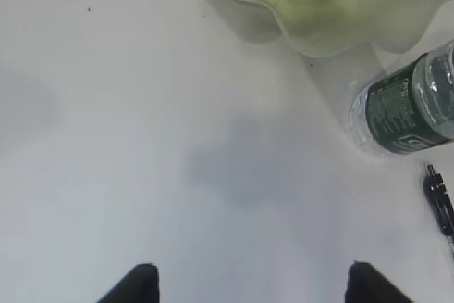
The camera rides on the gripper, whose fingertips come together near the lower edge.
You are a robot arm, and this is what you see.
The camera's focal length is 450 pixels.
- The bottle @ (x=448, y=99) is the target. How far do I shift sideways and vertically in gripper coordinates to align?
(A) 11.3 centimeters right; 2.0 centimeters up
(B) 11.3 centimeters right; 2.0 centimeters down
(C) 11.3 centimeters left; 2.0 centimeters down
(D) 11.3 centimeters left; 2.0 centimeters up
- (A) 11.3 centimeters right; 2.0 centimeters up
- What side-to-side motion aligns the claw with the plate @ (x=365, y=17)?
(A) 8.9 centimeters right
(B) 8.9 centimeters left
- (A) 8.9 centimeters right
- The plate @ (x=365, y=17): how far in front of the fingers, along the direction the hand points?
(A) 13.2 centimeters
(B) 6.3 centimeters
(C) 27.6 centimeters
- (C) 27.6 centimeters
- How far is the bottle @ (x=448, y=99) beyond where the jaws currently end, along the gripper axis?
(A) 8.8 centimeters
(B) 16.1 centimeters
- (B) 16.1 centimeters
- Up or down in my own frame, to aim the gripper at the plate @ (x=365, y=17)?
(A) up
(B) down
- (A) up
